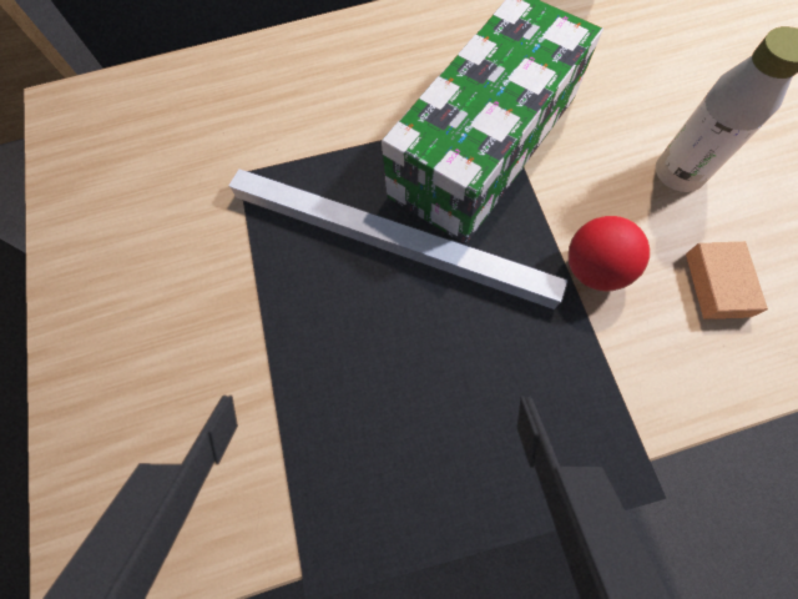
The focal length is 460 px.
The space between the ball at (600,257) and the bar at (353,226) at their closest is 0.007m.
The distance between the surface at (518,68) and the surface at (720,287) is 0.226m.
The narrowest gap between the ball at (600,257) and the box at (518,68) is 0.069m.
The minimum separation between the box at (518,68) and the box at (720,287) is 0.151m.
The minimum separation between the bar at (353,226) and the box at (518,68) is 0.010m.
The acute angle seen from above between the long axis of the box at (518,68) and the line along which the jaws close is 55 degrees.
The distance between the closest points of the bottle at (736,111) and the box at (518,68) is 0.093m.
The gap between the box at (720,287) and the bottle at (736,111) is 0.059m.
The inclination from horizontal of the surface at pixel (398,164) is 90 degrees.
